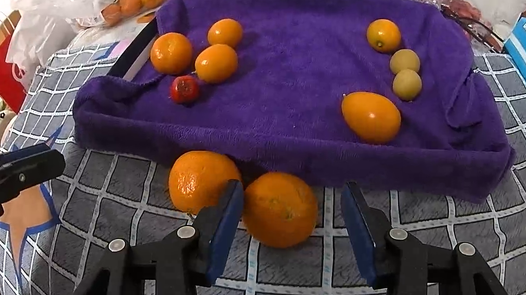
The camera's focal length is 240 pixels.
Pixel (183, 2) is 1.0in above the bed.
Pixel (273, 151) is 1.2in above the bed.
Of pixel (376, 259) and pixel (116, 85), pixel (376, 259) is higher.
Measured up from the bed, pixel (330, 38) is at 0.0in.
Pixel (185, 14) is 0.6in above the bed.
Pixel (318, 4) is 0.6in above the bed.
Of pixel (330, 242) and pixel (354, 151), pixel (330, 242) is lower.
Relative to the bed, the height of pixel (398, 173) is 0.8in.
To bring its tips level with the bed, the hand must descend 0.6in.
